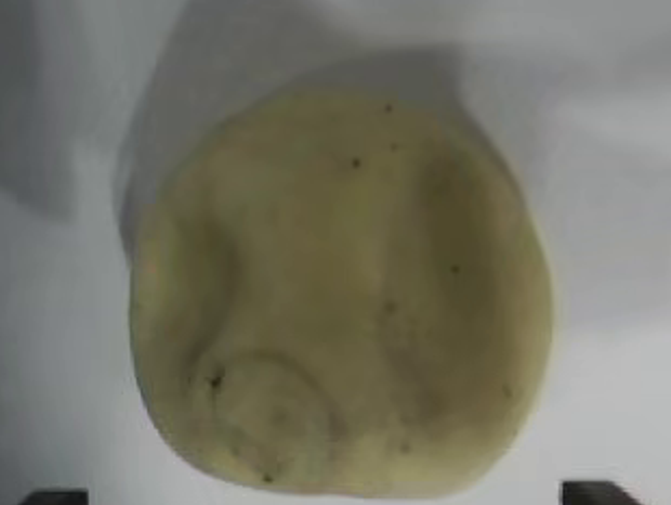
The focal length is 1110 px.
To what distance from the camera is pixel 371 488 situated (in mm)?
146

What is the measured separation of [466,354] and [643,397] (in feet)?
0.126

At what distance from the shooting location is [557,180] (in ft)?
0.546

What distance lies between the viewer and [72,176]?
0.183 metres

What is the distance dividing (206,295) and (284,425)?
2.2cm

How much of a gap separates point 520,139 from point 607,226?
0.018 m

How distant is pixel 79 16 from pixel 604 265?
90 millimetres

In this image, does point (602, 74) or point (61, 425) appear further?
point (61, 425)

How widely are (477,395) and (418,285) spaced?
18 millimetres

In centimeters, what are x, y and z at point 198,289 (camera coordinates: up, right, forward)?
(-0.5, -1.9, 15.3)

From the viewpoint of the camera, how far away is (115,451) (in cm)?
19.7

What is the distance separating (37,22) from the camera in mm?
176

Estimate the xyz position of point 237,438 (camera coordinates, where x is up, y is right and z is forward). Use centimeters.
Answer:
(-2.4, -1.3, 14.4)

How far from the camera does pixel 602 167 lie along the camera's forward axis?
0.541 ft

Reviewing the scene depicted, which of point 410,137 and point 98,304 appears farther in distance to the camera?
point 98,304

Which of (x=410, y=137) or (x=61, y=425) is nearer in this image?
(x=410, y=137)

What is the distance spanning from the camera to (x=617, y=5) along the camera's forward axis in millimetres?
158

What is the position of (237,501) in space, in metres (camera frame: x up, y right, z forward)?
(-0.044, -0.017, 0.195)

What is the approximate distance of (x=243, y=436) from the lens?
0.143m

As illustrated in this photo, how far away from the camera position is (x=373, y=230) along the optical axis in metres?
0.147
